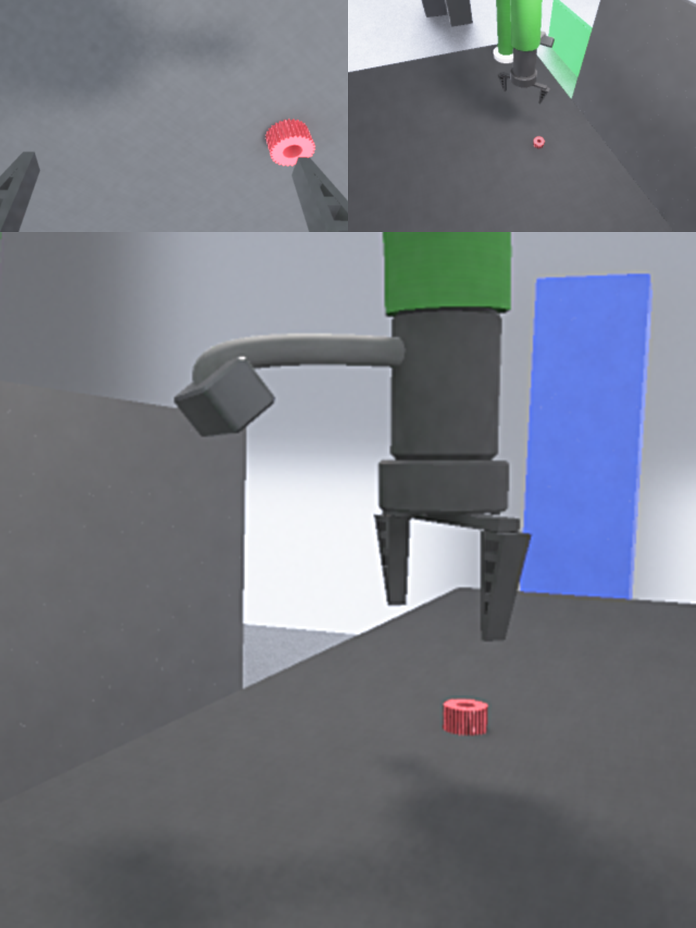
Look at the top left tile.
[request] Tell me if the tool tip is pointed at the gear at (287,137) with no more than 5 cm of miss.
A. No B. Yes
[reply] A
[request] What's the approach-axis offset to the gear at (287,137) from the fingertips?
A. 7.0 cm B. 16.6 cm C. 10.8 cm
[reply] A
